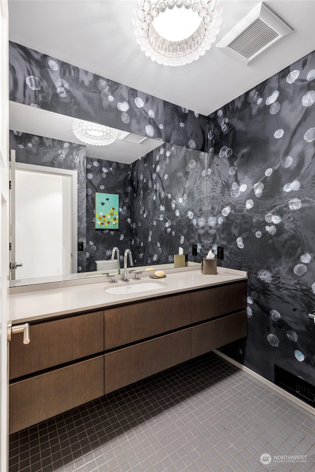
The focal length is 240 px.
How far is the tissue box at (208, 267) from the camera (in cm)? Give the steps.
Opposite edges: (206, 257), (206, 274)
Actual span: about 16.5 cm
Apparent span = 274 - 257 = 17 px
Depth = focal length * actual span / apparent span = 240 * 16.5 / 17 = 232.9 cm
